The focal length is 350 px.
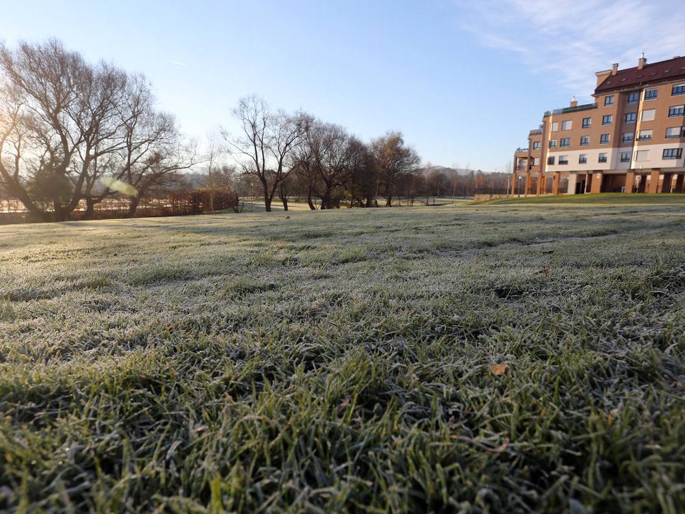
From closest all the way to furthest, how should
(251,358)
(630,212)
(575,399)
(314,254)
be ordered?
1. (575,399)
2. (251,358)
3. (314,254)
4. (630,212)

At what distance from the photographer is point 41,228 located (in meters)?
10.4

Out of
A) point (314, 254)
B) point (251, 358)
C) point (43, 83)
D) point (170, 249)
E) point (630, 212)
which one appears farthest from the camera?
point (43, 83)

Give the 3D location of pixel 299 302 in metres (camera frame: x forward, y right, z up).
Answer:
(2.13, -0.26, -0.28)

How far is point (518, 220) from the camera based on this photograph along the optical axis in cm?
791

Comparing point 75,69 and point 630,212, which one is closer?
point 630,212

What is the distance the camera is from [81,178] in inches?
877

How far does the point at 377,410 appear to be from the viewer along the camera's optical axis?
3.73 ft

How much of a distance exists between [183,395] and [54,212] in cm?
2748

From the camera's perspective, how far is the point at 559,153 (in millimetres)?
38682

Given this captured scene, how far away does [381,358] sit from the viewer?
1.39 m

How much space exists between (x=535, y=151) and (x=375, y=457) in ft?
170

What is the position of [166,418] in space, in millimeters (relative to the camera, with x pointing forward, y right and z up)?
(1097, -556, -510)

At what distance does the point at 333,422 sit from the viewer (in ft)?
3.39

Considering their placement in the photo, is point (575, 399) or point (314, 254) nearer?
point (575, 399)

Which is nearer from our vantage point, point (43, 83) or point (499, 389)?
point (499, 389)

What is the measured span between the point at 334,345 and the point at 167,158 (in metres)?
27.6

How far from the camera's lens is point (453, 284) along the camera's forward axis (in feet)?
7.80

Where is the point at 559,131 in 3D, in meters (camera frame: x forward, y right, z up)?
(38.52, 23.77, 13.71)

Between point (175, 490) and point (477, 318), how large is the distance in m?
1.48

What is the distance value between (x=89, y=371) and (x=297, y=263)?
7.58ft

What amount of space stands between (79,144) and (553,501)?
92.8 ft

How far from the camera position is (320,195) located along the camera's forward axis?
122 feet
